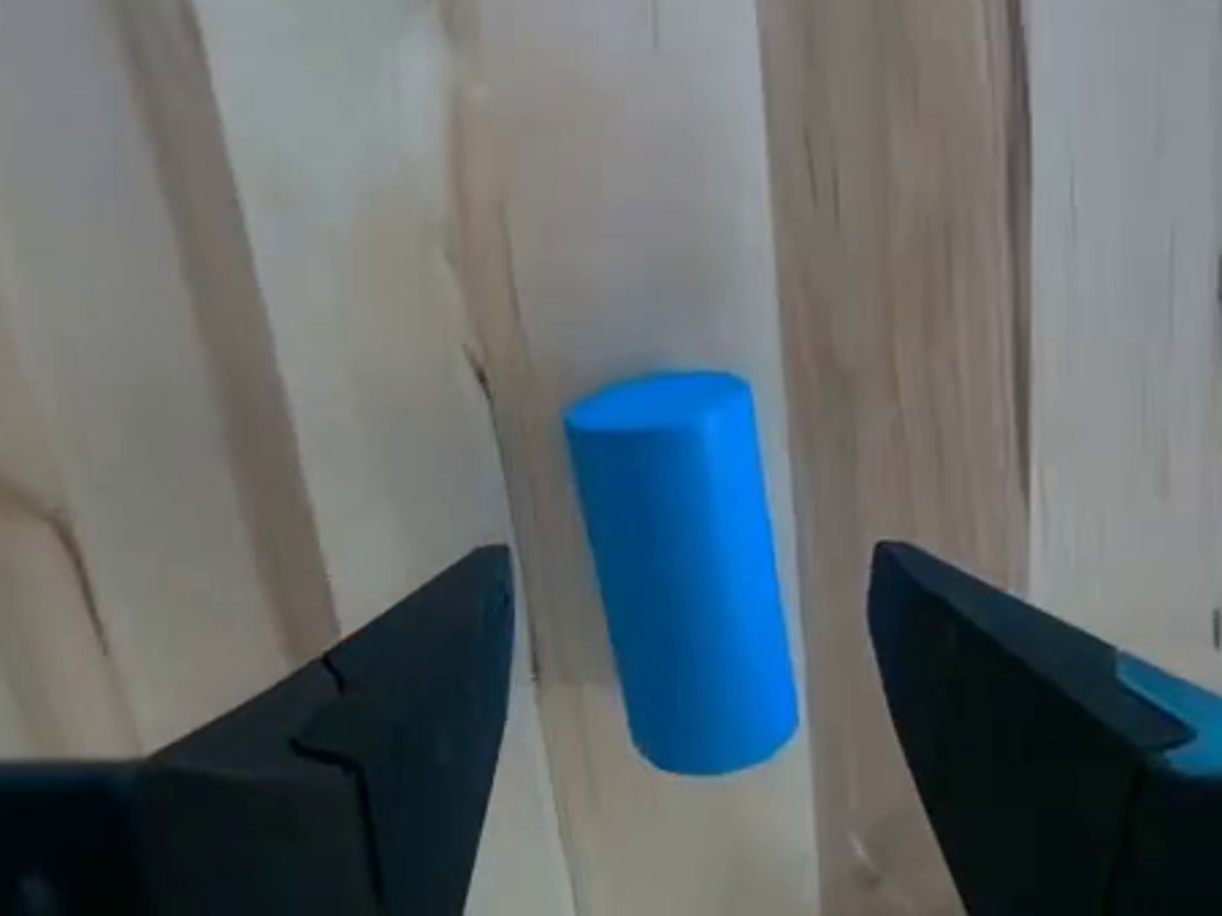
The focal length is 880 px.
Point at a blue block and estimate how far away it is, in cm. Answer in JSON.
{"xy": [665, 429], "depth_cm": 13.2}
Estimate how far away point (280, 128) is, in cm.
14.3
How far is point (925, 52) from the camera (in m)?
0.14
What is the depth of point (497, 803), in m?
0.18
